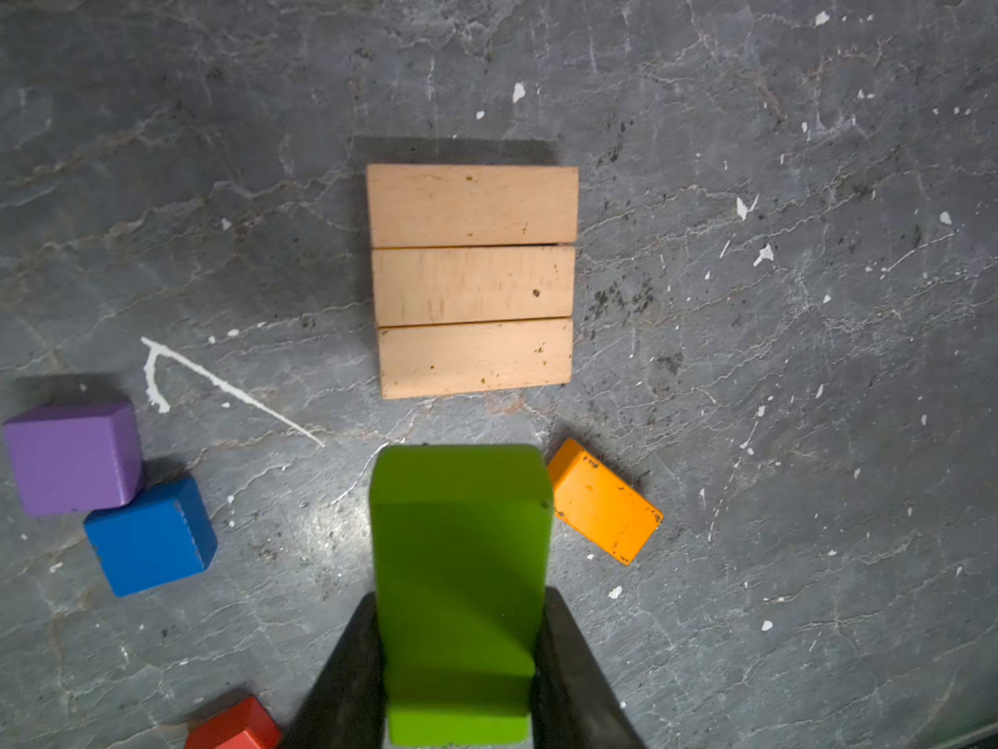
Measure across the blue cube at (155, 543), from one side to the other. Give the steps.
Real size ≈ 3.1 cm
Opposite edges: (137, 497), (171, 581)
Apparent size = √((171 − 137)² + (581 − 497)²) = 91 px
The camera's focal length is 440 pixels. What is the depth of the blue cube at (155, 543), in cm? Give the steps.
Distance from the camera = focal length × real size / apparent size = 440 × 3.1 / 91 = 15.0 cm
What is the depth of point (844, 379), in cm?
23.0
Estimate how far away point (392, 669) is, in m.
0.082
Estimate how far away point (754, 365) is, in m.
0.214
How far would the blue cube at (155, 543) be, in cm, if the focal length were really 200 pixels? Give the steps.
Distance from the camera = focal length × real size / apparent size = 200 × 3.1 / 91 = 6.8 cm
